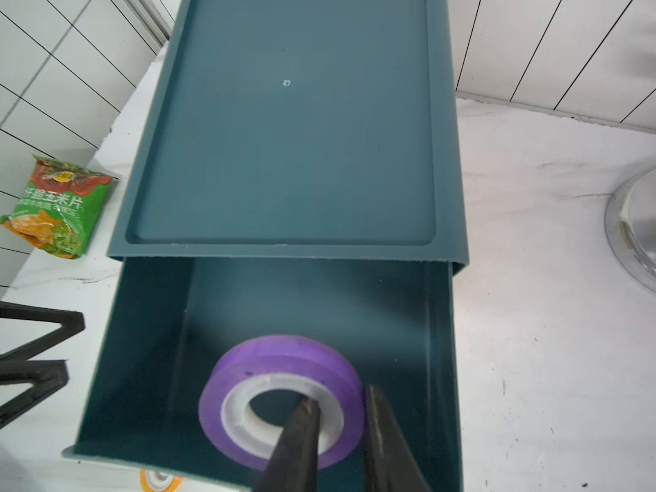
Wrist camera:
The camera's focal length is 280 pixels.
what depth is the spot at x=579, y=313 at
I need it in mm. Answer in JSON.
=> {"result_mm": 283}
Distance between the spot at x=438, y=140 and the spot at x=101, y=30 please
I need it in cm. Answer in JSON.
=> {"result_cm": 68.0}
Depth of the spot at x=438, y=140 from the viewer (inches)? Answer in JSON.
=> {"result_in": 5.3}
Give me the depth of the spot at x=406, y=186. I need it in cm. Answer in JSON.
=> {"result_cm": 13.3}
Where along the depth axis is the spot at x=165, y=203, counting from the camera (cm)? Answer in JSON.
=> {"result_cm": 16.0}
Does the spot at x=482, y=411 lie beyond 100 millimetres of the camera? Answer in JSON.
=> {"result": true}
